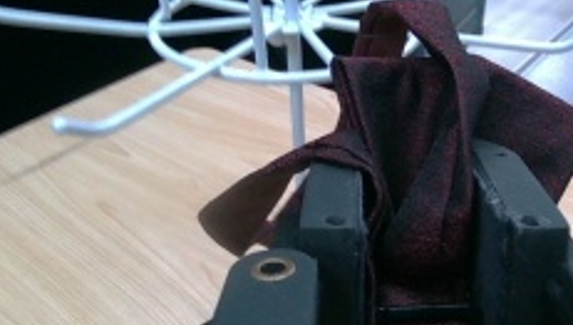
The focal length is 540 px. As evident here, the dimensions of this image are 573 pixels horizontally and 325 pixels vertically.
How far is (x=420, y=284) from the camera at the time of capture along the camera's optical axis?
0.088m

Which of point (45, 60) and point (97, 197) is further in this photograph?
point (45, 60)

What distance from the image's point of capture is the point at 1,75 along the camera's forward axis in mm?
835

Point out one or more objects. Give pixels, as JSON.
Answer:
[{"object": "dark red fabric band", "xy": [427, 147]}]

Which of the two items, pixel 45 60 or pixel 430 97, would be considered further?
pixel 45 60

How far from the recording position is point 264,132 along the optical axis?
516 mm

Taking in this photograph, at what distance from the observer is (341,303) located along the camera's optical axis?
75 millimetres

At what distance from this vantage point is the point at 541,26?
7.528 feet

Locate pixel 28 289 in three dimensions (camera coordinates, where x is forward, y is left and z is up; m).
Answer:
(0.387, 0.169, -0.084)

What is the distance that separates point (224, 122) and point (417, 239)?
0.459 metres

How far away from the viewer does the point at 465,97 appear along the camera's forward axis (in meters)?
0.089

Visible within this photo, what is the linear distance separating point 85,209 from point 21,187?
7.3 cm

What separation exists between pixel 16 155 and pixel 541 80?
6.040 feet

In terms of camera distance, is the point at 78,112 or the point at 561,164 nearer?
the point at 561,164

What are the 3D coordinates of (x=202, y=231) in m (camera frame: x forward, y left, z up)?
(0.412, 0.060, -0.051)

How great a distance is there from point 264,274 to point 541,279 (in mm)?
38

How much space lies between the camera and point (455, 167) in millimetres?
88

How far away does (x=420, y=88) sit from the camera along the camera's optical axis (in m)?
0.093
